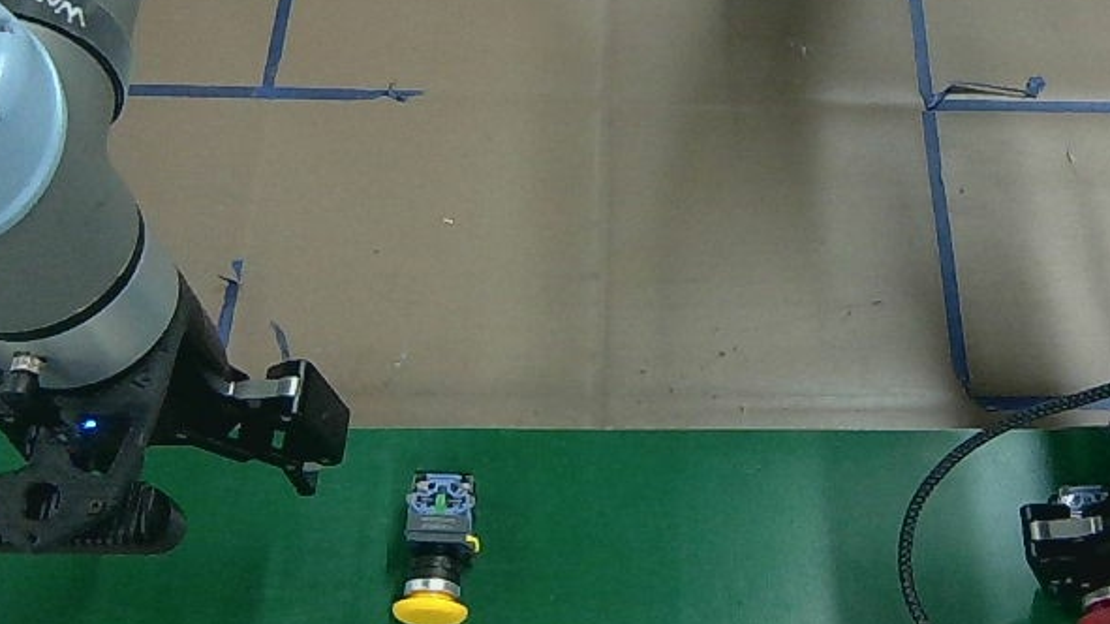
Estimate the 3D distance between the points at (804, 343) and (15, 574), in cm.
48.7
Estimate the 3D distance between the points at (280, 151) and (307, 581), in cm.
33.9
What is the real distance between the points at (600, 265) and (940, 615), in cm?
32.8
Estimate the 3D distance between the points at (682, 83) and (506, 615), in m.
0.42
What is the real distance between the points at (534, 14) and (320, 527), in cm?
43.1
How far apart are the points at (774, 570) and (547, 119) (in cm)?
37.9
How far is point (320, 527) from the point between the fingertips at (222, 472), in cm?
8.6
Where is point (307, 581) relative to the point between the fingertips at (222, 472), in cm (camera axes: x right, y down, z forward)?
2.9, 7.0, 4.9
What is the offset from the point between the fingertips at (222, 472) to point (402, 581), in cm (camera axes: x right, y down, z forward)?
8.2, 6.9, 4.6
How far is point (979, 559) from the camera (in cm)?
74.6
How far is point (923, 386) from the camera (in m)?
0.87
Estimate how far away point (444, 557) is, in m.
0.71
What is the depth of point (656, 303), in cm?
89.3
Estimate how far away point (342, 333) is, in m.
0.87
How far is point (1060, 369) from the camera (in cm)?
88.6
